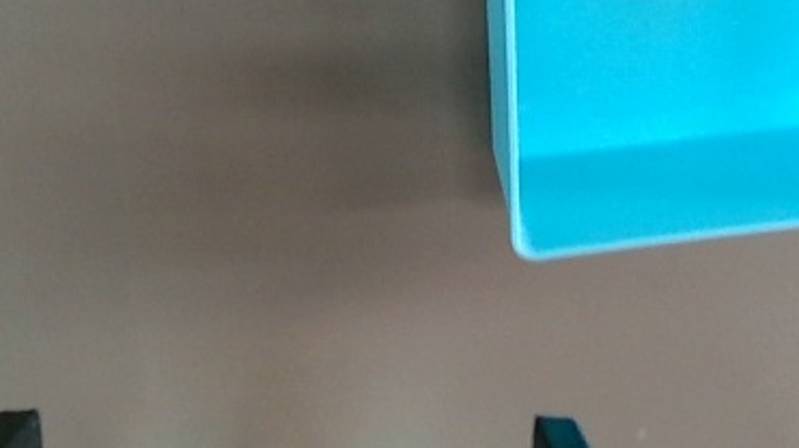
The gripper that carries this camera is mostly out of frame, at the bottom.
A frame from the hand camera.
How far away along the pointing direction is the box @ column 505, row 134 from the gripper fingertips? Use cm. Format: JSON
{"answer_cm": 29.7}
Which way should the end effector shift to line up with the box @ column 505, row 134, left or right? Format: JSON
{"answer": "right"}
